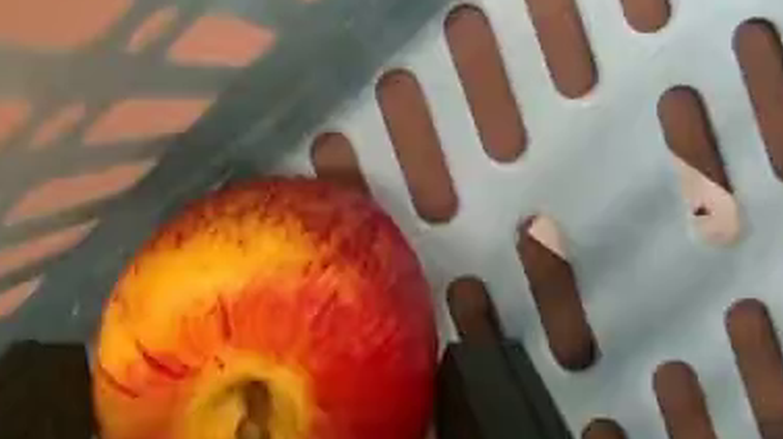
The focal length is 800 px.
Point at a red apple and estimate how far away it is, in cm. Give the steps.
Position in the image: (259, 375)
Opposite edges: (94, 395), (434, 354)
Apparent span = sqrt((434 - 94)^2 + (395 - 354)^2) = 342 px
Real span ≈ 5.5 cm
Distance = focal length * real span / apparent span = 800 * 5.5 / 342 = 12.9 cm
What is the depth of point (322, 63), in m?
0.188
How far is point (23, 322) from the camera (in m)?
0.186
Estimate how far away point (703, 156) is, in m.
0.182
